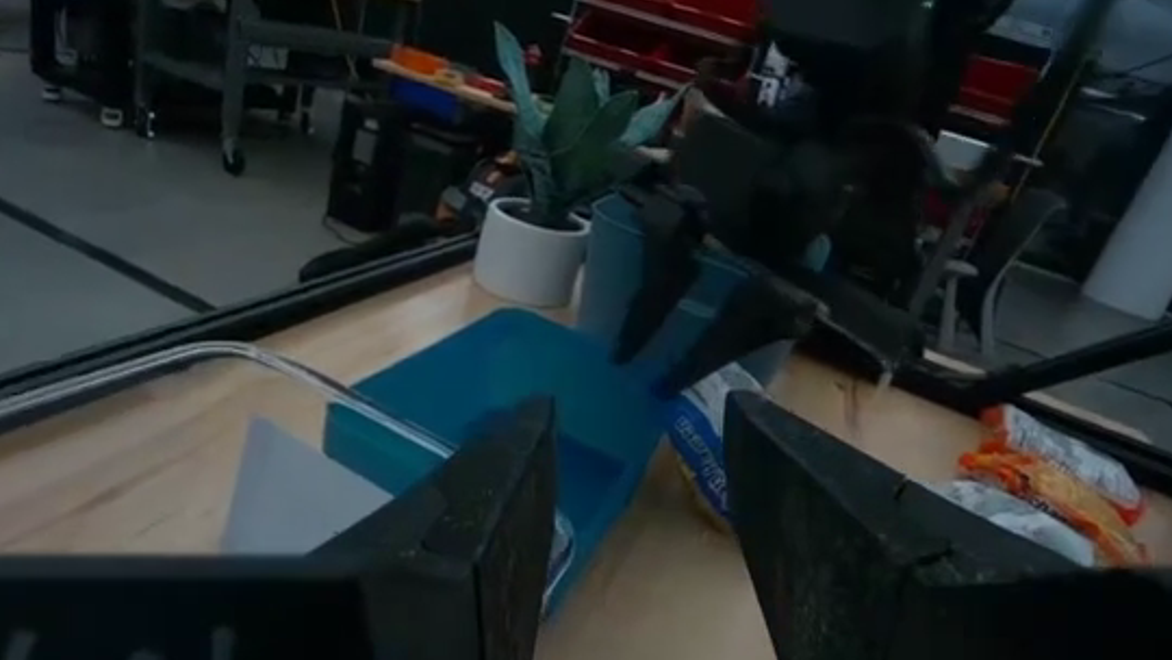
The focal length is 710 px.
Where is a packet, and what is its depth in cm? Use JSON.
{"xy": [1018, 433], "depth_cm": 57.9}
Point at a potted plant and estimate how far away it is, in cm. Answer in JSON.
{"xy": [578, 137], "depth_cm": 59.9}
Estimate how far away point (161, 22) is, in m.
3.58
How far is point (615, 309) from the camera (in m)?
0.53
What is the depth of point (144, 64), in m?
3.62
